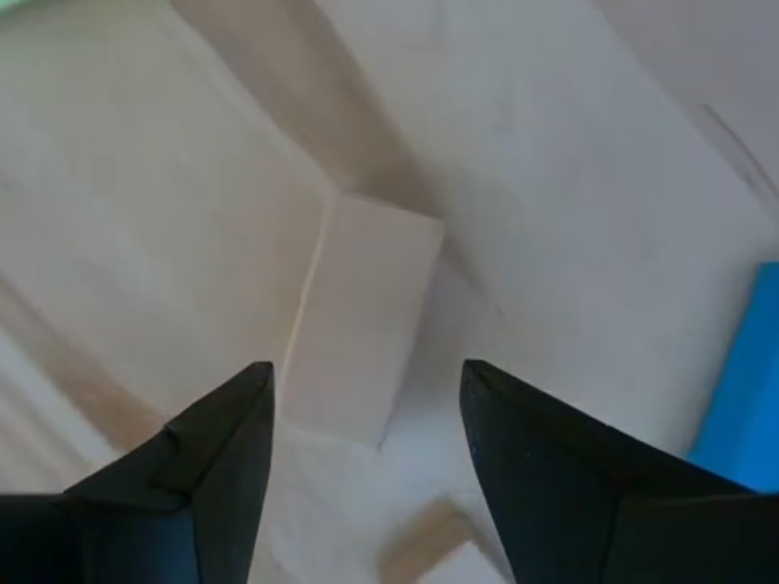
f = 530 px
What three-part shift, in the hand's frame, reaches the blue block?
Right: 101 millimetres, down: 20 millimetres, forward: 15 millimetres.
